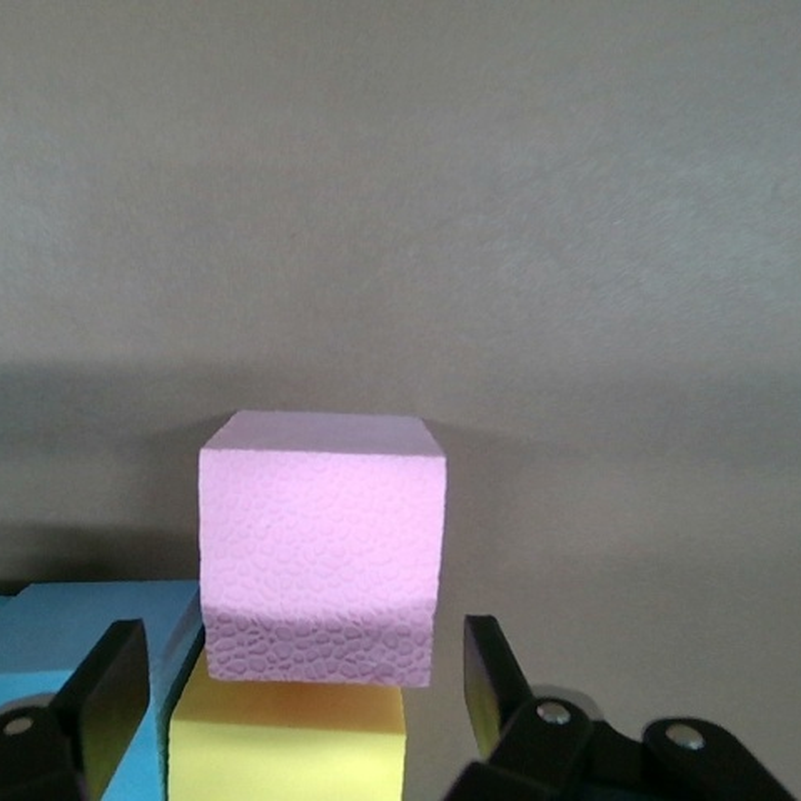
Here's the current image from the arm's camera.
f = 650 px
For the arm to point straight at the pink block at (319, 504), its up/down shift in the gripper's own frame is 36 mm up.
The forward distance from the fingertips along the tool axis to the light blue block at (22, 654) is 10 mm.
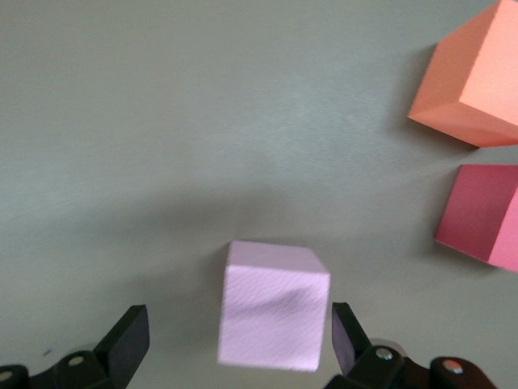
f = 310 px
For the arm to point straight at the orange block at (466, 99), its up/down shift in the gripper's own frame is 113 mm up.
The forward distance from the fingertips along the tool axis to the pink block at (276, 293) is 20 mm.
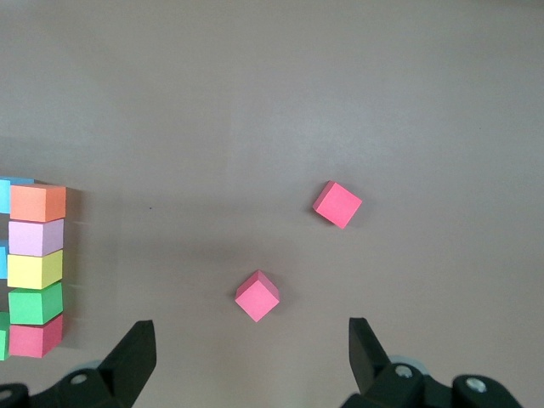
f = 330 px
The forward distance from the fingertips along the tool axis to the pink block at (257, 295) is 422 mm.
